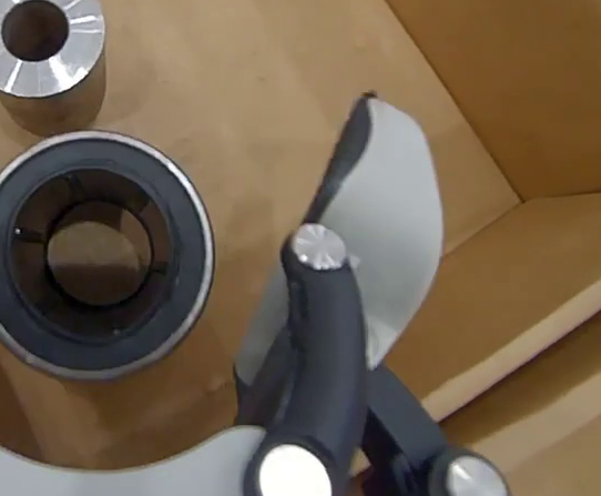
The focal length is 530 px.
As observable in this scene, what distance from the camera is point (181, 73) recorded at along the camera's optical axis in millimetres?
178

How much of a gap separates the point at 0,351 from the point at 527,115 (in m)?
0.182

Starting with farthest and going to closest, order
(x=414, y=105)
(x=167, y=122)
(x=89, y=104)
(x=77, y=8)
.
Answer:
(x=414, y=105) → (x=167, y=122) → (x=89, y=104) → (x=77, y=8)

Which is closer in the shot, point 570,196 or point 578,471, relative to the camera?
point 570,196

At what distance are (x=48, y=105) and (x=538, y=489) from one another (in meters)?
0.195

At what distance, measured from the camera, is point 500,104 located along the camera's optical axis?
194mm

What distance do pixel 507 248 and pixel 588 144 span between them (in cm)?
3.7

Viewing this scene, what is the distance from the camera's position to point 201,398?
17.9 centimetres

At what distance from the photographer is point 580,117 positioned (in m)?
0.175

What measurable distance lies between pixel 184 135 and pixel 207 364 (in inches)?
2.92

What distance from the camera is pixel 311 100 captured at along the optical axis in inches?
7.57

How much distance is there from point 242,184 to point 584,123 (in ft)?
0.329

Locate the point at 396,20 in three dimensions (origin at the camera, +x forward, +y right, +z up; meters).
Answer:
(0.202, 0.036, 0.082)

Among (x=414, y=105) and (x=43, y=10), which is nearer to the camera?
(x=43, y=10)

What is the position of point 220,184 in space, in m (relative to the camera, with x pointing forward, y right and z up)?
(0.182, -0.027, 0.020)

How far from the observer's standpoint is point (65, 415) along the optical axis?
0.166m

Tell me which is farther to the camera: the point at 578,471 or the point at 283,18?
the point at 578,471

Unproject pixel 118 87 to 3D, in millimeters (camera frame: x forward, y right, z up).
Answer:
(171, -61, 53)

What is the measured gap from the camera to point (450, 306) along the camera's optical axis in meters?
0.166

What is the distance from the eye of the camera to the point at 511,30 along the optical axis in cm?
17.3

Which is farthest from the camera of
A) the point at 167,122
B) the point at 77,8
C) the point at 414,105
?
the point at 414,105

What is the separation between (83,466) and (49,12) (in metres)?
0.135

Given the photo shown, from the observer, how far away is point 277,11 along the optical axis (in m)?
0.189
